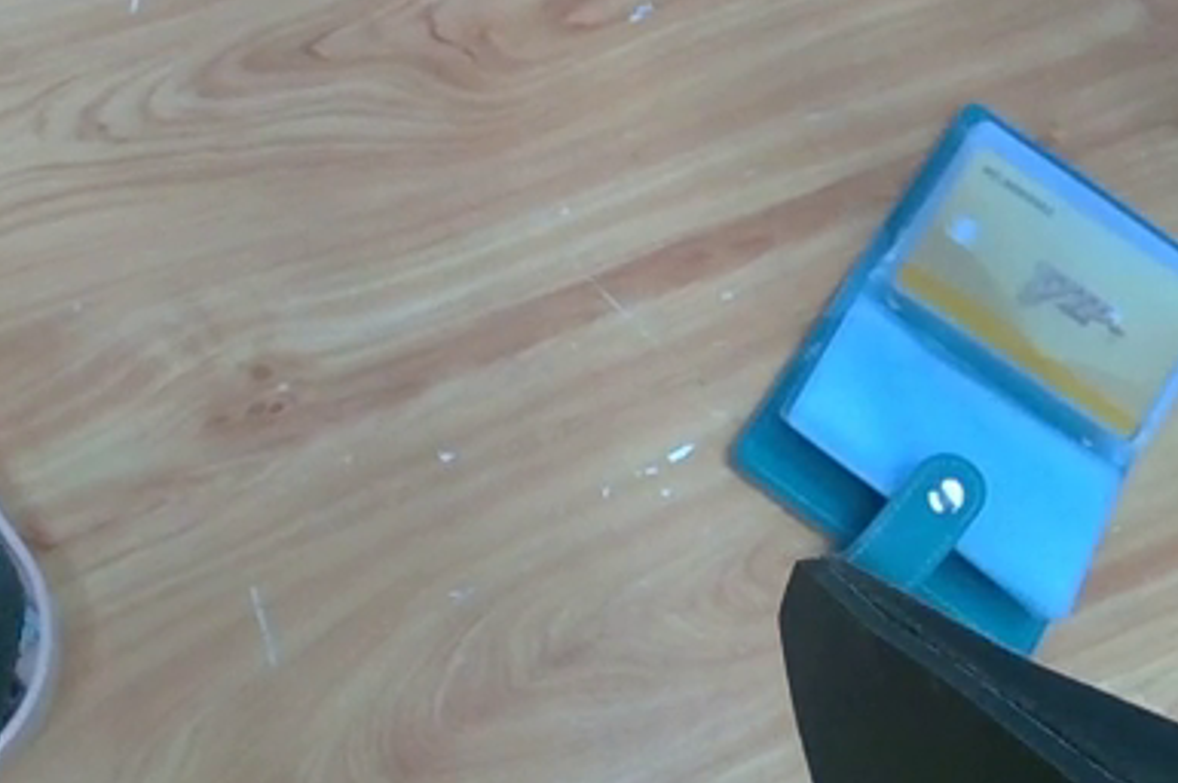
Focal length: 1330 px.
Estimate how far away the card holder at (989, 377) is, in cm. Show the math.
Real span ≈ 10.3 cm
Edges: (845, 282), (1129, 473)
Span in the image = √((1129 - 845)² + (473 - 282)²) = 342 px
Distance = focal length × real span / span in the image = 1330 × 10.3 / 342 = 40.1 cm
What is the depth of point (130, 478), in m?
0.37
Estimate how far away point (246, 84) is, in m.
0.41
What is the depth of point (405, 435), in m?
0.38
